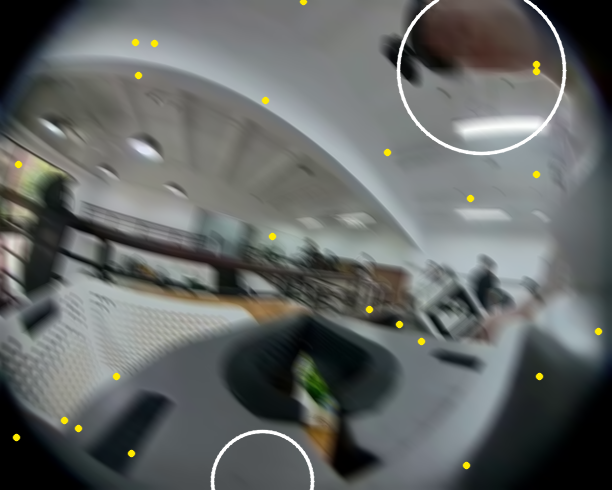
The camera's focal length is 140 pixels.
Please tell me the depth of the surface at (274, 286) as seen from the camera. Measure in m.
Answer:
3.95
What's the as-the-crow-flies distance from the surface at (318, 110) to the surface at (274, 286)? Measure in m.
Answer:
3.95
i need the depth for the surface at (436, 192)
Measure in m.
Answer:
2.89
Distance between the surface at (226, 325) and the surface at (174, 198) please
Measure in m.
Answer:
7.08
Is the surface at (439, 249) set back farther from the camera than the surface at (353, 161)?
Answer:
yep
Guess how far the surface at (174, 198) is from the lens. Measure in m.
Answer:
4.62
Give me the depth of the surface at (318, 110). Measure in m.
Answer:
1.23
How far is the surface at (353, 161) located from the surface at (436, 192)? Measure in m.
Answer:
3.15
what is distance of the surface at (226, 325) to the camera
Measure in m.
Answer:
0.26
